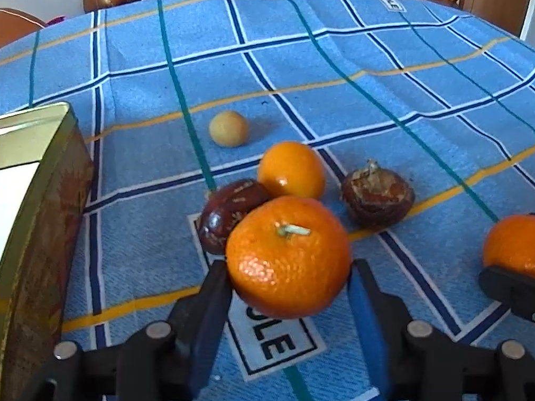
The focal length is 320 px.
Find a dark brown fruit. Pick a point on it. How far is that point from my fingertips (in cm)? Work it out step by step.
Where the fingertips would meet: pixel (288, 271), depth ≈ 13.1 cm
Dark brown fruit: pixel (379, 198), depth ≈ 16.5 cm
Ahead = object depth - fingertip depth = 16.5 - 13.1 = 3.4 cm
Right of the fingertips ≈ 4.7 cm
Down from the fingertips ≈ -2.9 cm
Straight-line distance = √(ahead² + right² + down²) = √(3.4² + 4.7² + (-2.9)²) = 6.5 cm
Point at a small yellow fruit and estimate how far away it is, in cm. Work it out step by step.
Position in the image: (229, 127)
Edges: (209, 128), (248, 128)
Span in the image = 248 - 209 = 39 px
Actual span ≈ 2.7 cm
Distance = focal length · actual span / span in the image = 320 · 2.7 / 39 = 22.2 cm
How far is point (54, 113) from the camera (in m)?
0.17
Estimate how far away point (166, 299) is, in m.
0.14
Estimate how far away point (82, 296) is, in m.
0.13
